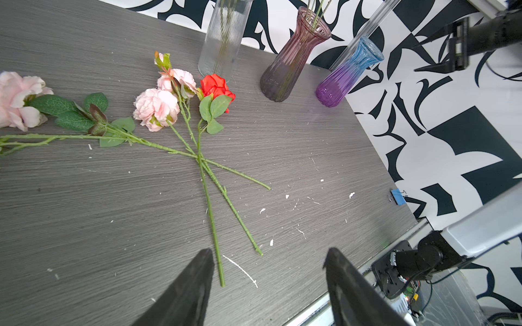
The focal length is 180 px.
If you were aiming the camera, would you swing it right or left to put the frilly pink bloom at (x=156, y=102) dead centre?

Left

If someone blew on the frilly pink bloom from the side facing the middle of the photo, which way would it drift in the image, right or left?

Left

